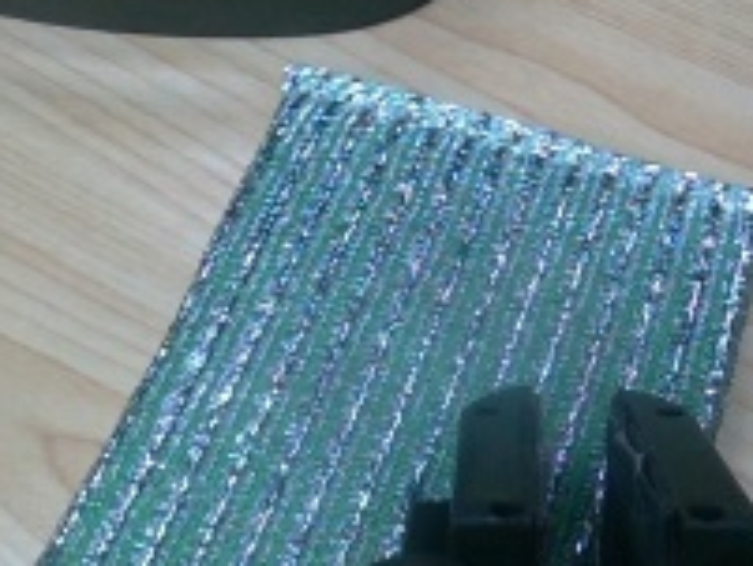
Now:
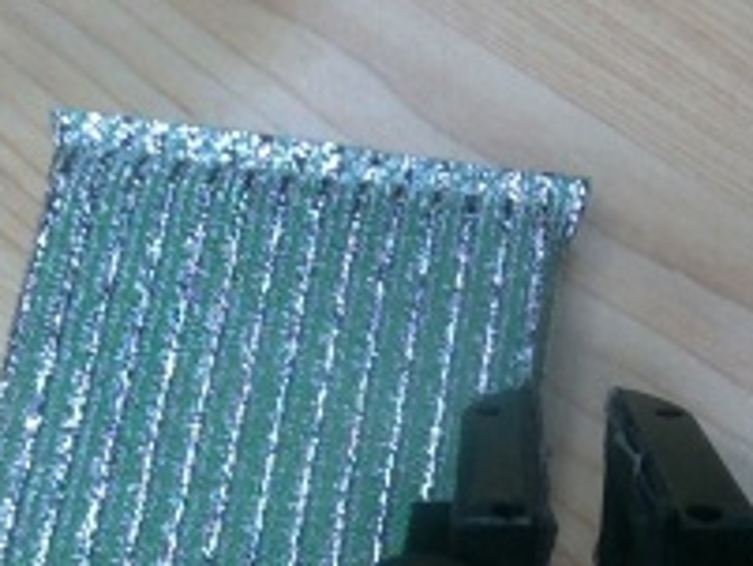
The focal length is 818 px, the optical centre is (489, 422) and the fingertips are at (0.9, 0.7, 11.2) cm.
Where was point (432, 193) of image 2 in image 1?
[643, 184]
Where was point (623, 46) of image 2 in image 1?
out of view
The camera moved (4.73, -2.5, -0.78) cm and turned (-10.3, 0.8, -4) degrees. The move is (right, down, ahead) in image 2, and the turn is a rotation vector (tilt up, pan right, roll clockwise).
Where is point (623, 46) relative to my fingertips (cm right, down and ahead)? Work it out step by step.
In image 1: out of view, so can't triangulate
Estimated depth ≈ 15.9 cm
Right of the camera = (x - centre x) × depth / focal length = (623 - 489) × 15.9 / 818 = 2.6 cm
Down from the camera = (y - centre y) × depth / focal length = (46 - 422) × 15.9 / 818 = -7.3 cm
From the fingertips = (right, down, depth) - fingertips = (2.6, -7.3, 15.9) - (0.9, 0.7, 11.2) = (1.7, -8.0, 4.7) cm
Would the fingertips close on that exact spot? no
